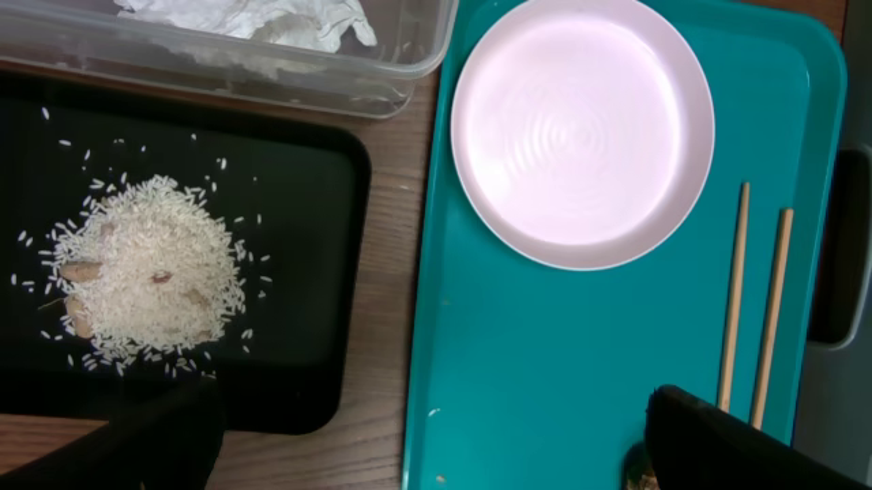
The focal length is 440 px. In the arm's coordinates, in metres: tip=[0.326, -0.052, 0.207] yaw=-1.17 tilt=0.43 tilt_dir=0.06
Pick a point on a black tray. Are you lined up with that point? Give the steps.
Black tray: at (307, 161)
Where the gripper would land: (389, 278)
Offset right in the picture ~ -0.054 m
Offset up in the picture ~ 0.077 m
Picture right, in the arm's axes = (cos(yaw), sin(yaw)) = (cos(-1.17), sin(-1.17)) = (0.390, -0.921)
Picture up, in the arm's axes = (-sin(yaw), cos(yaw)) = (0.921, 0.390)
Move = offset right * picture right + offset up * picture up = -0.054 * (0.390, -0.921) + 0.077 * (0.921, 0.390) = (0.050, 0.080) m
New position = tip + move = (0.326, -0.052) + (0.050, 0.080) = (0.376, 0.028) m
Distance to move = sqrt(0.050**2 + 0.080**2) = 0.094 m
Lined up (within 0.02 m)? 0.094 >= 0.02, so no
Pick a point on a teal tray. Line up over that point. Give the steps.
Teal tray: at (549, 346)
Where the gripper would land: (389, 278)
Offset right in the picture ~ 0.117 m
Offset up in the picture ~ -0.050 m
Picture right, in the arm's axes = (cos(yaw), sin(yaw)) = (cos(-1.17), sin(-1.17)) = (0.390, -0.921)
Picture up, in the arm's axes = (-sin(yaw), cos(yaw)) = (0.921, 0.390)
Move = offset right * picture right + offset up * picture up = 0.117 * (0.390, -0.921) + (-0.050) * (0.921, 0.390) = (0.000, -0.127) m
New position = tip + move = (0.326, -0.052) + (0.000, -0.127) = (0.326, -0.179) m
Distance to move = sqrt(0.000**2 + (-0.127)**2) = 0.127 m
Lined up before the move (within 0.02 m)? 0.127 >= 0.02, so no
